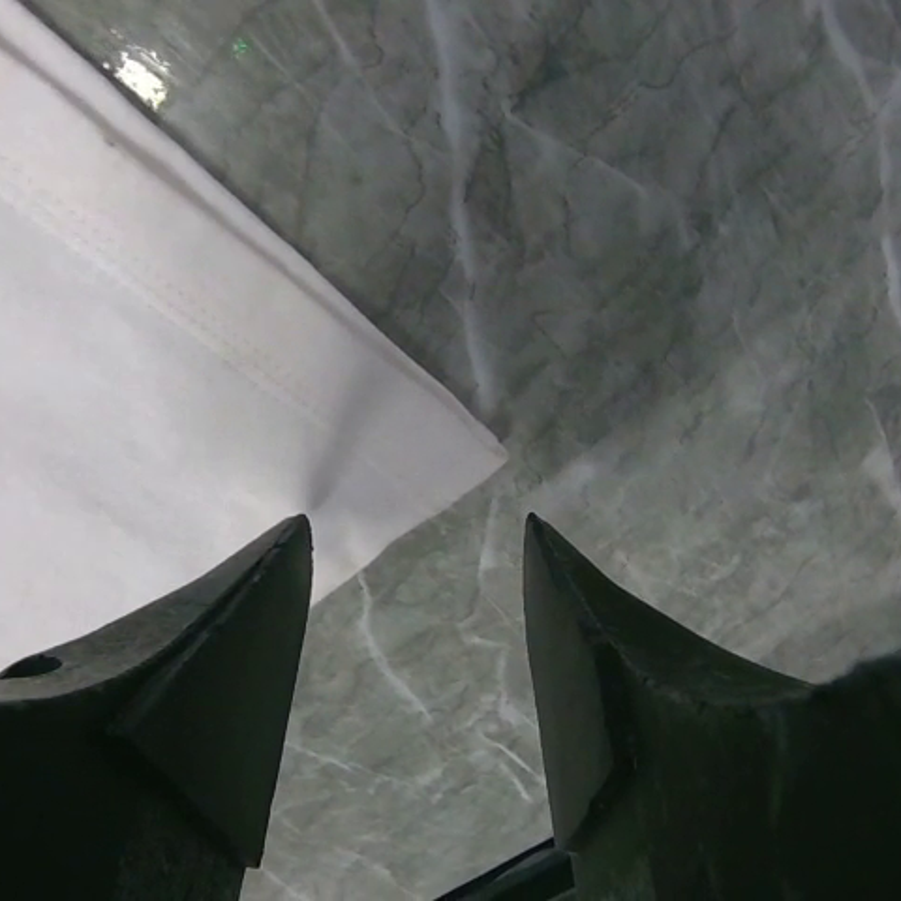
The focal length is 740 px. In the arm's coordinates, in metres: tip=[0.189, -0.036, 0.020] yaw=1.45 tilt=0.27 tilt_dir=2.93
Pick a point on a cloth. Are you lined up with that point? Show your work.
Cloth: pixel (94, 376)
Going straight down, the gripper lands at: (416, 494)
Gap right in the picture ≈ -0.061 m
Gap up in the picture ≈ 0.032 m
Picture right, in the arm's axes = (cos(yaw), sin(yaw)) = (cos(1.45), sin(1.45)) = (0.121, 0.993)
Picture up, in the arm's axes = (-sin(yaw), cos(yaw)) = (-0.993, 0.121)
Move = gap right × picture right + gap up × picture up = -0.061 × (0.121, 0.993) + 0.032 × (-0.993, 0.121) = (-0.039, -0.057) m
New position = tip + move = (0.189, -0.036) + (-0.039, -0.057) = (0.150, -0.093) m
Length of the move = √((-0.039)² + (-0.057)²) = 0.069 m
Lined up (within 0.02 m)? 0.069 ≥ 0.02, so no
